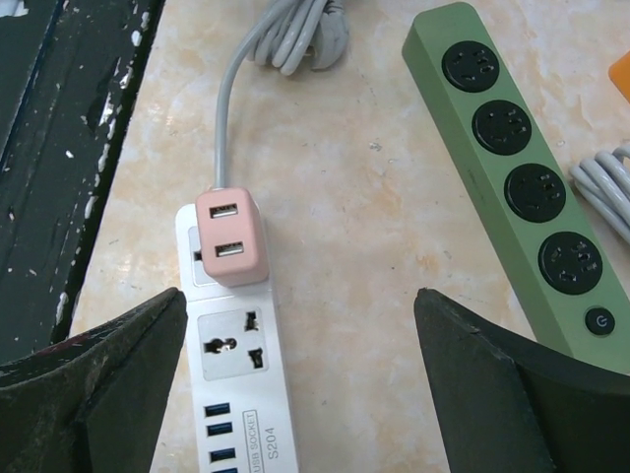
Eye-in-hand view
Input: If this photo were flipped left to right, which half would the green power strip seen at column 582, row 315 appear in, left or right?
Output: left
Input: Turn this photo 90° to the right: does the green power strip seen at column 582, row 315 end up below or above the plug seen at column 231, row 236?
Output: below
